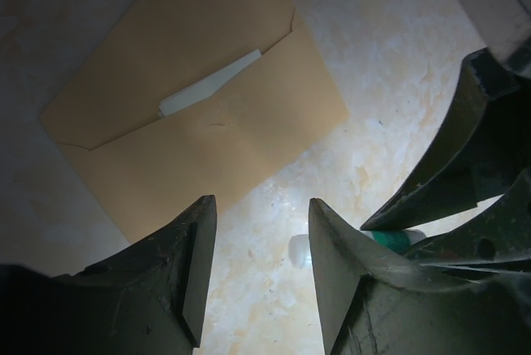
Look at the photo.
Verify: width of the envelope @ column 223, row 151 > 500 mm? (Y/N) N
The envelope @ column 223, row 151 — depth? 279 mm
